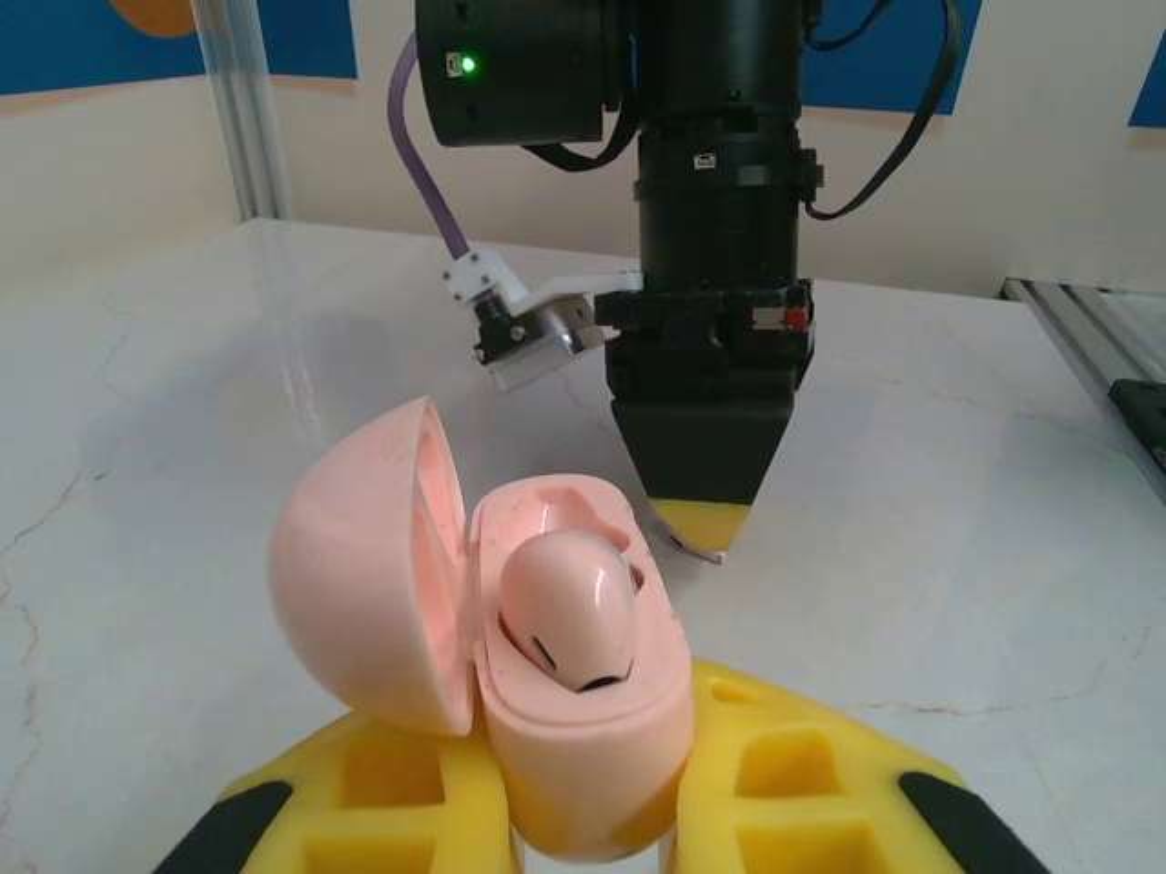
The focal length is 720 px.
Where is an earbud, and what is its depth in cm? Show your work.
Location: (569, 590)
Edges: (567, 530), (567, 687)
Apparent size = 687 - 530 = 157 px
Actual size ~ 1.5 cm
Depth = focal length * actual size / apparent size = 720 * 1.5 / 157 = 6.9 cm
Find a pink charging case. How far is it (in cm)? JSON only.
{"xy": [383, 581], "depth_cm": 6.6}
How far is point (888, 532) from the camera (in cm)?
30.8
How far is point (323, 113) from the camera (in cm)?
71.4
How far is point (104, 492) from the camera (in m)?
0.319
